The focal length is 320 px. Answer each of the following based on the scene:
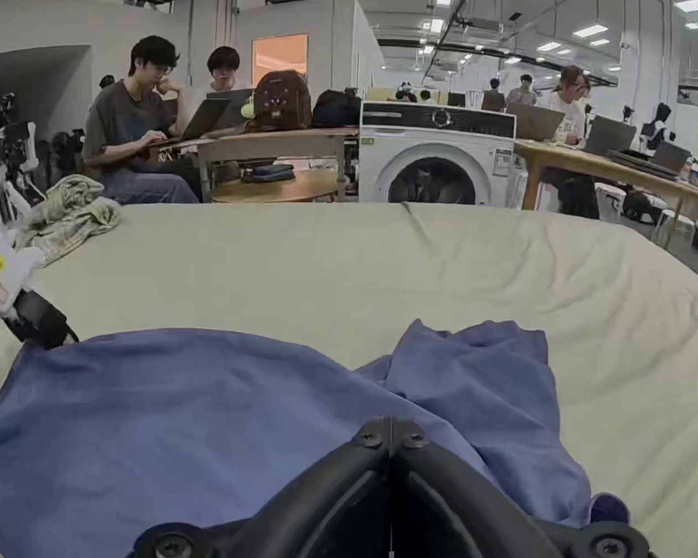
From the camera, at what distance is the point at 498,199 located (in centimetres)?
111.8

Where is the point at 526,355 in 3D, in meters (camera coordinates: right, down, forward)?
(0.170, 0.075, 0.267)

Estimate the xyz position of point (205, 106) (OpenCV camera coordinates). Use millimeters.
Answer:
(-662, -761, 1199)

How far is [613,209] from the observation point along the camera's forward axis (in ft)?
6.62

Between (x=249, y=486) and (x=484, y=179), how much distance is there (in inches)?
46.96

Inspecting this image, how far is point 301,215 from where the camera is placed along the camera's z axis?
71.4 centimetres

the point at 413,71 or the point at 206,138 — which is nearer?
the point at 206,138

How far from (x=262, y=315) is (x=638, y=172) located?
1.44m

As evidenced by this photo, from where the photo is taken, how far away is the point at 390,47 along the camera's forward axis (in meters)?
5.90

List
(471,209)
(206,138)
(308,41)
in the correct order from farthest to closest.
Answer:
(308,41), (206,138), (471,209)

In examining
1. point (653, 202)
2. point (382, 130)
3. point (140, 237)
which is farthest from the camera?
point (653, 202)

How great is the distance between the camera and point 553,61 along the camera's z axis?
17.040ft

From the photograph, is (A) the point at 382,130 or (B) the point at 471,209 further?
(A) the point at 382,130

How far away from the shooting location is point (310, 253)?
0.52 m

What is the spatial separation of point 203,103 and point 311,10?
5.18 metres

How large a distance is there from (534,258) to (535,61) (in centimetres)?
803.7

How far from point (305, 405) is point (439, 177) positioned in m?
1.10

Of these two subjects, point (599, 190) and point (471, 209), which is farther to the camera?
point (599, 190)

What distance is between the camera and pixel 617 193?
193.4 centimetres

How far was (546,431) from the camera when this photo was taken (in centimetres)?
19.0

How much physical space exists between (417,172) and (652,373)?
1047mm

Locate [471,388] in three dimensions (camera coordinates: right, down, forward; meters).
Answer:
(0.096, 0.088, 0.228)

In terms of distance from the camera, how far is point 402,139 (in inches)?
41.61
